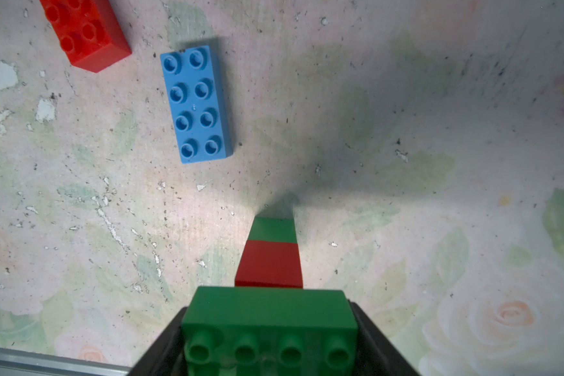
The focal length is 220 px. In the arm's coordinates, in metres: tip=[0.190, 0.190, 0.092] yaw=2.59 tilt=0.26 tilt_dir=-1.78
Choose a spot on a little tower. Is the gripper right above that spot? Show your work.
Little tower: at (271, 256)
Where the gripper would land: (264, 312)
Gap right in the picture ≈ 0.001 m
Gap up in the picture ≈ 0.008 m
Picture right, in the arm's axes = (cos(yaw), sin(yaw)) = (cos(2.59), sin(2.59)) = (-0.852, 0.524)
Picture up, in the arm's axes = (-sin(yaw), cos(yaw)) = (-0.524, -0.852)
Move = gap right * picture right + gap up * picture up = 0.001 * (-0.852, 0.524) + 0.008 * (-0.524, -0.852) = (-0.005, -0.006) m
Target = tip + move = (0.190, 0.190) + (-0.005, -0.006) = (0.185, 0.184) m
Distance to move = sqrt((-0.005)^2 + (-0.006)^2) = 0.008 m
Lined up (within 0.02 m)? 0.008 < 0.02, so yes
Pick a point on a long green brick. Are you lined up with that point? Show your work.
Long green brick: at (269, 317)
Where the gripper would land: (264, 312)
Gap right in the picture ≈ 0.003 m
Gap up in the picture ≈ 0.012 m (measured in the arm's xy plane; from this camera angle, the point appears below the landing spot)
Picture right, in the arm's axes = (cos(yaw), sin(yaw)) = (cos(2.59), sin(2.59)) = (-0.852, 0.524)
Picture up, in the arm's axes = (-sin(yaw), cos(yaw)) = (-0.524, -0.852)
Move = gap right * picture right + gap up * picture up = 0.003 * (-0.852, 0.524) + 0.012 * (-0.524, -0.852) = (-0.009, -0.009) m
Target = tip + move = (0.190, 0.190) + (-0.009, -0.009) = (0.181, 0.181) m
Distance to move = sqrt((-0.009)^2 + (-0.009)^2) = 0.013 m
Lined up (within 0.02 m)? 0.013 < 0.02, so yes
